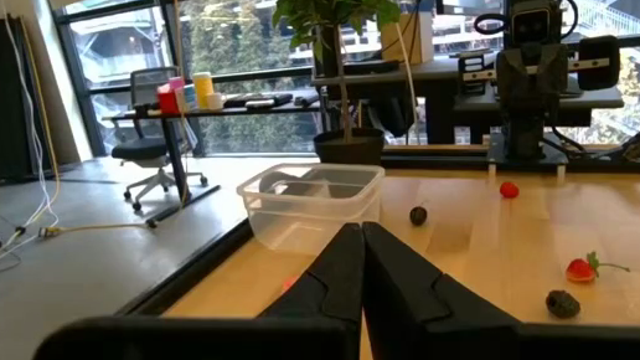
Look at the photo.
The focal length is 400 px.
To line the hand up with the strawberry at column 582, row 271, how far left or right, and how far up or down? 247 mm to the right, then 175 mm down
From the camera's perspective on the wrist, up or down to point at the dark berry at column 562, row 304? down
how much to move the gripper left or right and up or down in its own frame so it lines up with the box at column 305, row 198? 33 mm to the left, then 127 mm down
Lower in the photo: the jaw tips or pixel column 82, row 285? pixel column 82, row 285
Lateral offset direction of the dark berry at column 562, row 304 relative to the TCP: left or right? right
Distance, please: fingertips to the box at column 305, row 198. about 345 mm
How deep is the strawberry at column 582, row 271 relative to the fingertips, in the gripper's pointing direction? about 246 mm
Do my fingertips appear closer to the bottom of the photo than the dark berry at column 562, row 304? no
